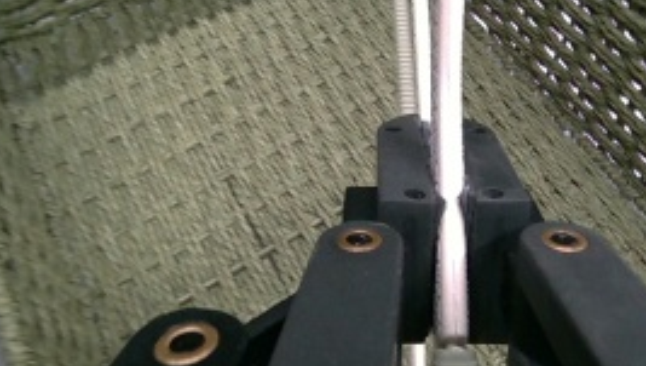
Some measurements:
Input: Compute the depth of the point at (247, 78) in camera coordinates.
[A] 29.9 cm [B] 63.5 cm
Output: A
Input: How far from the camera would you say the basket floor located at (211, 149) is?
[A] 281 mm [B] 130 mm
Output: A
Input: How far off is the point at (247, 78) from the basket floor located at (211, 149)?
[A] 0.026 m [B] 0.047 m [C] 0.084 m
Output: B
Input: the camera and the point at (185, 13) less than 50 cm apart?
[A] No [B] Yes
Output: B
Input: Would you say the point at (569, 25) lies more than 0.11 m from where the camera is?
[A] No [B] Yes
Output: B
